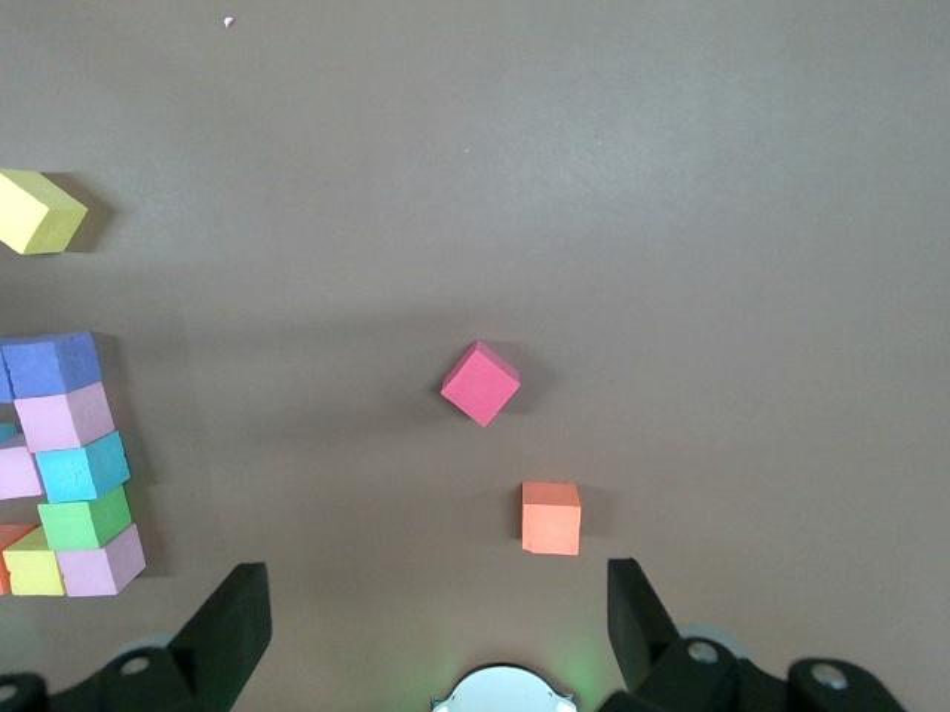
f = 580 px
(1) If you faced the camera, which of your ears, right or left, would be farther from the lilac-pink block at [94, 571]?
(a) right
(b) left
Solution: (b) left
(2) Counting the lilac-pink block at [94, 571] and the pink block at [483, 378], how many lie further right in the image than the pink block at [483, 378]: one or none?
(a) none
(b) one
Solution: (a) none
